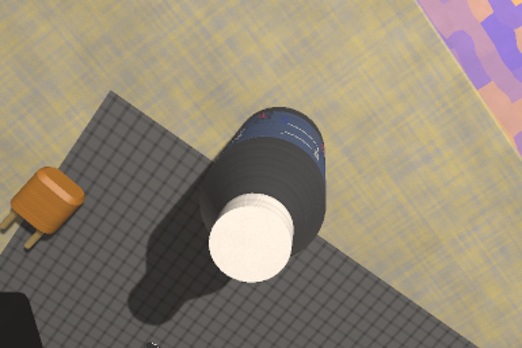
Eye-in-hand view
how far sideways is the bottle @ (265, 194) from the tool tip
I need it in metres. left: 0.021
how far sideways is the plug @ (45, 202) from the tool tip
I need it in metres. left: 0.162
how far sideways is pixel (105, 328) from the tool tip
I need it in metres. left: 0.146
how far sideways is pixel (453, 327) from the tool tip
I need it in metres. right: 0.092
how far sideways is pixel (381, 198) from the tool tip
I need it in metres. right: 0.040
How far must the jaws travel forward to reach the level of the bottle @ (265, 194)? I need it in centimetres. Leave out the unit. 9.9
